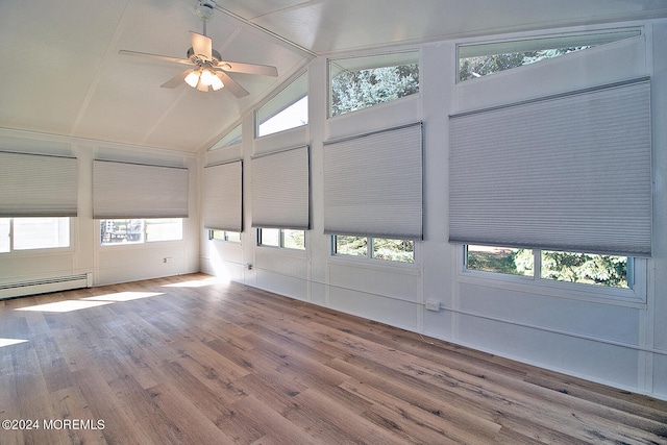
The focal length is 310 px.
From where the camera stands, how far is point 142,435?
1933 millimetres

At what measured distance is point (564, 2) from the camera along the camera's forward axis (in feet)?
7.82

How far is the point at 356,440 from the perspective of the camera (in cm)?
189

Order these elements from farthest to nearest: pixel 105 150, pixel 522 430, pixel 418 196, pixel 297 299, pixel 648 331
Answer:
pixel 105 150
pixel 297 299
pixel 418 196
pixel 648 331
pixel 522 430

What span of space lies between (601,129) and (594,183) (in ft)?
1.42

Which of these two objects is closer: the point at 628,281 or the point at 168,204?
the point at 628,281

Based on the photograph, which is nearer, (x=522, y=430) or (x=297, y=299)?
(x=522, y=430)

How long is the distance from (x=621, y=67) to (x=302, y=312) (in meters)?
4.14

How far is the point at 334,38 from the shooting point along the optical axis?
3764mm

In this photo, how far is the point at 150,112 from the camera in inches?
198

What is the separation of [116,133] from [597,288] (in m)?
7.23

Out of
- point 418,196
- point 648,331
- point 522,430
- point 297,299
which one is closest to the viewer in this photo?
point 522,430

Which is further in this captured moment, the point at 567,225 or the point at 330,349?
the point at 330,349

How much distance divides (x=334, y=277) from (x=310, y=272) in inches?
19.3

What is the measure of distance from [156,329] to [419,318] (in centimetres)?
313

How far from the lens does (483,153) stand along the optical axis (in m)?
3.04

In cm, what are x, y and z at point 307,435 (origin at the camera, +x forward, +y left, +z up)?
(194, 16, -135)

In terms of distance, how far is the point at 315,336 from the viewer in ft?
11.4

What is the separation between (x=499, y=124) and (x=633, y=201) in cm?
120

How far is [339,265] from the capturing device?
435 cm

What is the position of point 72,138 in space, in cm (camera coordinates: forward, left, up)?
(545, 466, 151)

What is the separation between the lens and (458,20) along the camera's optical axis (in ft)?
9.49

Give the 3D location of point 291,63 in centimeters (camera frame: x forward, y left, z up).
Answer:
(459, 63, 240)
